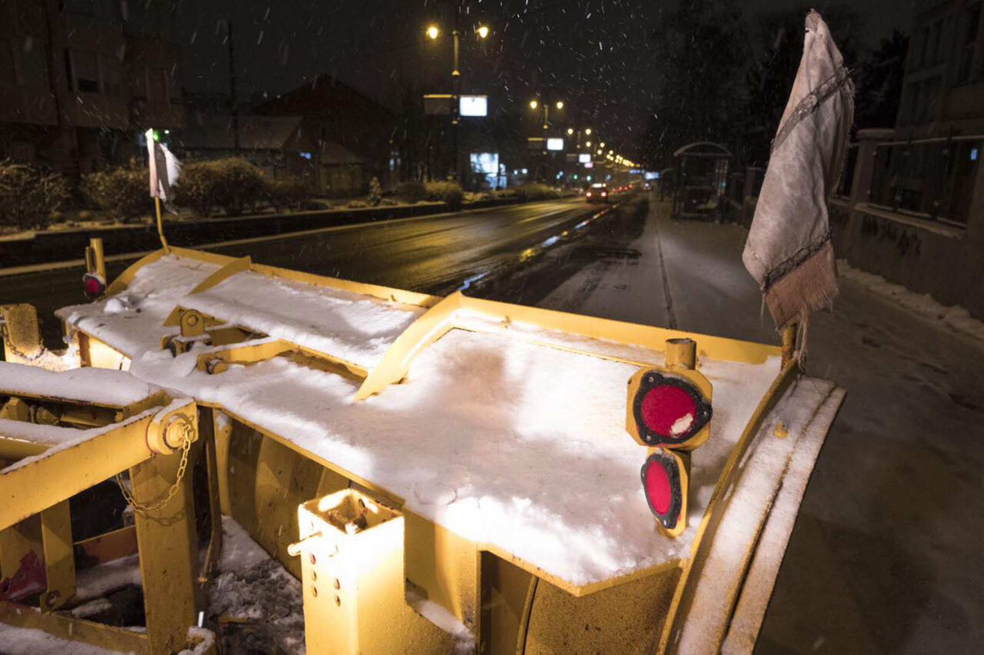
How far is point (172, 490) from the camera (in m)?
2.305
